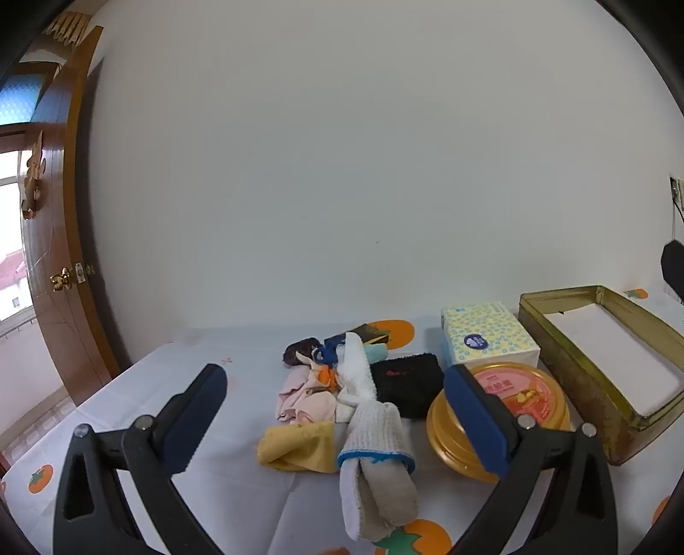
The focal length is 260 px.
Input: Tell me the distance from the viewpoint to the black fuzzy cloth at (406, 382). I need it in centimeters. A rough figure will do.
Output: 24 centimeters
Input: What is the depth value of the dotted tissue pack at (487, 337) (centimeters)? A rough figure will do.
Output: 23 centimeters
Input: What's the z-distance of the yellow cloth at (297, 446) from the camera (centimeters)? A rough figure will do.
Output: 17 centimeters
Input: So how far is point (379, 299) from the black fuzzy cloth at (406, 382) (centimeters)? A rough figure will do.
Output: 21 centimeters
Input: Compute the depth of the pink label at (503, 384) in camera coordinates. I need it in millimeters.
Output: 161 millimeters
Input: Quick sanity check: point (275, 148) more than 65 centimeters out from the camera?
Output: nope
